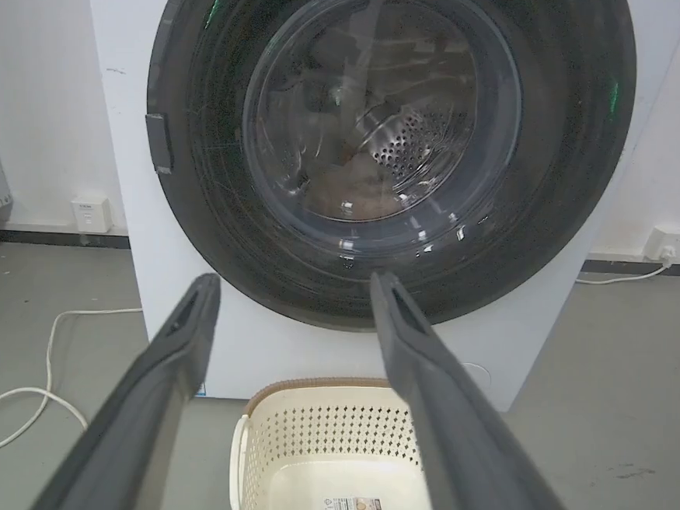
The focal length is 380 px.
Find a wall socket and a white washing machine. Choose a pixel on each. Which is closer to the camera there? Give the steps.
Wall socket: pixel (670, 235), depth ≈ 102.6 cm
White washing machine: pixel (366, 130), depth ≈ 45.2 cm
Depths: 45.2 < 102.6
Closer: white washing machine
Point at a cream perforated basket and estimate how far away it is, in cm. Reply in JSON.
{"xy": [328, 484], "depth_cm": 56.4}
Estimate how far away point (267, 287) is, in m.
0.479
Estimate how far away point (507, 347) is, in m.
0.579
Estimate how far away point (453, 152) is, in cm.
45.4
